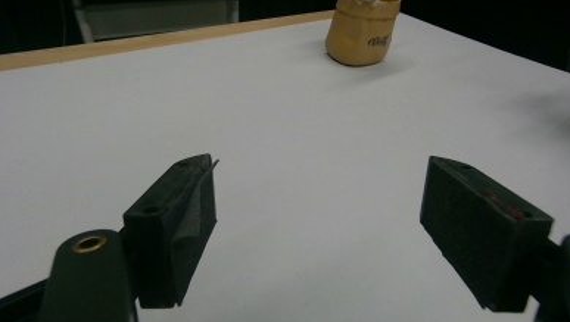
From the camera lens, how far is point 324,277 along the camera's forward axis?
184 millimetres

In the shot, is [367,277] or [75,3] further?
[75,3]

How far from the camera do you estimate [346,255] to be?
0.643 feet

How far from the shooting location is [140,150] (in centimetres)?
25.3

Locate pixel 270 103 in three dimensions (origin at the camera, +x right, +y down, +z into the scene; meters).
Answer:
(-0.015, -0.058, 0.326)

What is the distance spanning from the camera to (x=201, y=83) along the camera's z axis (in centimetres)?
34.5

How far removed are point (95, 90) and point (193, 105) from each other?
99 millimetres

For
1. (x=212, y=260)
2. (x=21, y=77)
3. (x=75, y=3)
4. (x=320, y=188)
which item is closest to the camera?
(x=212, y=260)

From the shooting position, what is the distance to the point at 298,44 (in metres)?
0.46

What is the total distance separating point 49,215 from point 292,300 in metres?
0.16

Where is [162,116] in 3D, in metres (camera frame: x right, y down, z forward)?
(-0.111, -0.040, 0.291)

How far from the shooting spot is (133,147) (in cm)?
25.4

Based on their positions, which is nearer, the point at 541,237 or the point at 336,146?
the point at 541,237

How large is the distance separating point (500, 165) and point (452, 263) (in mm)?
248

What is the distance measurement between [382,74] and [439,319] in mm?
309

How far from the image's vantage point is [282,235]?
0.20 meters

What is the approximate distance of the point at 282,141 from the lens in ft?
0.92

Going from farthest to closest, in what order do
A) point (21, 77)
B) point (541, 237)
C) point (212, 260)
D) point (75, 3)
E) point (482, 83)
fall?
point (75, 3) → point (482, 83) → point (21, 77) → point (212, 260) → point (541, 237)

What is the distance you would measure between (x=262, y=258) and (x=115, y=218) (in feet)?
0.32

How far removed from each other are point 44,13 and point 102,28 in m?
0.21

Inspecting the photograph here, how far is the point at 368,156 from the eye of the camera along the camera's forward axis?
0.28 metres

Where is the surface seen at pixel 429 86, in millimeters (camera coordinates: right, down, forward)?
(178, -93, 393)
